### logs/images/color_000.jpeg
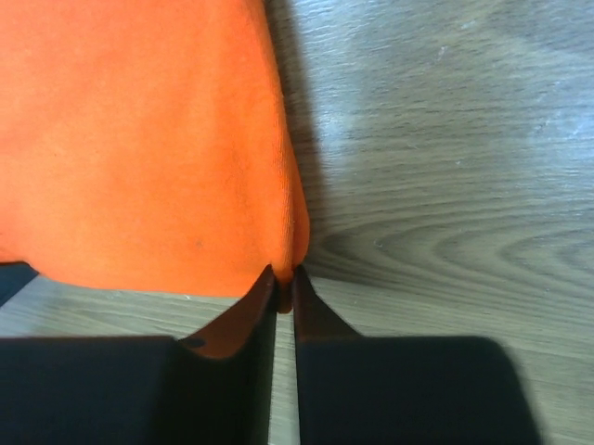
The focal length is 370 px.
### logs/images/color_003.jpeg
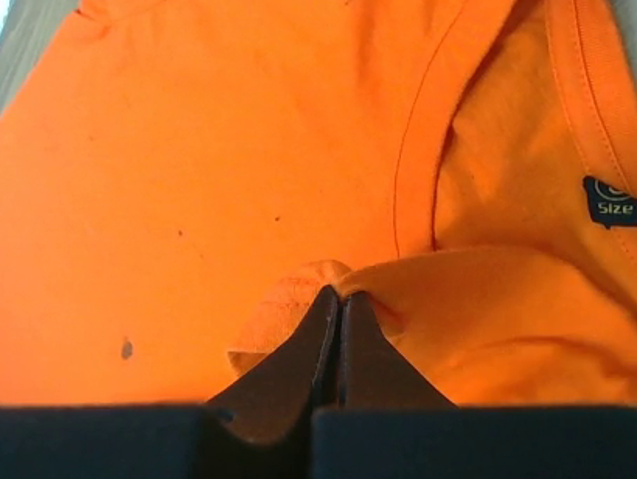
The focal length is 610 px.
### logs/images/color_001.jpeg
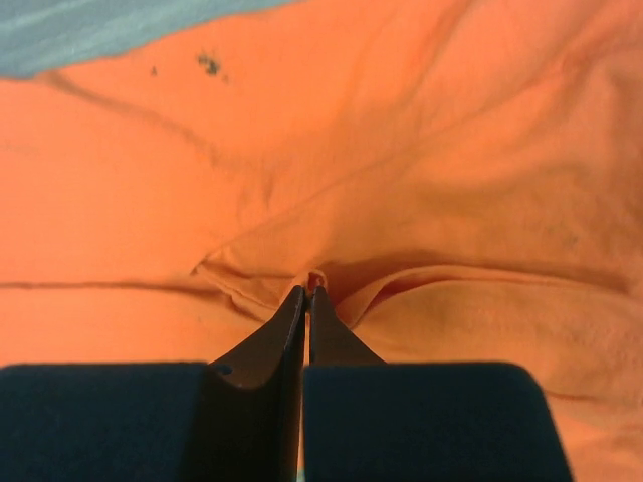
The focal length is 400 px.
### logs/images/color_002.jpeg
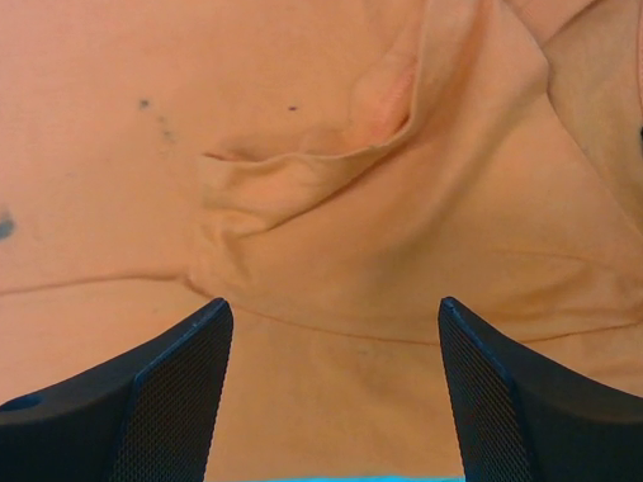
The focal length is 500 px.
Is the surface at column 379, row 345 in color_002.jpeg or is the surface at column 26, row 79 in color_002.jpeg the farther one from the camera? the surface at column 26, row 79 in color_002.jpeg
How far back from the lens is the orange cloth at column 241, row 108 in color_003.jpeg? approximately 11.1 in
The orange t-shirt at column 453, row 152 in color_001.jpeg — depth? approximately 5.3 in
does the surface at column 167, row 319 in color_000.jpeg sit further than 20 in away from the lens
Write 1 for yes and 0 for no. 0
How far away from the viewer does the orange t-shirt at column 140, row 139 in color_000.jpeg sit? approximately 5.5 in
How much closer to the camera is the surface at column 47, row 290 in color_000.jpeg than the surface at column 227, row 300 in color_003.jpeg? 2.4 in
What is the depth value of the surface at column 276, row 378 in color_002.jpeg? approximately 9.2 in
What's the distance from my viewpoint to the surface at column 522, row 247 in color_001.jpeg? approximately 5.5 in
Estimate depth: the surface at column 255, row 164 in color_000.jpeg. approximately 4.9 in
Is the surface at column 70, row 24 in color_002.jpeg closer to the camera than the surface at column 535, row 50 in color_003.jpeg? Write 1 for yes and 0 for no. 0
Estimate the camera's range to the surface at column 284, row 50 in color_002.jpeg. approximately 8.8 in
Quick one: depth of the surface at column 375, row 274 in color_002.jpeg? approximately 8.6 in
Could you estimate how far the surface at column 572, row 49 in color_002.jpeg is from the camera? approximately 7.5 in
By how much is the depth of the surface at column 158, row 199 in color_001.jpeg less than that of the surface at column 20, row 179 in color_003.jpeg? 10.2 in
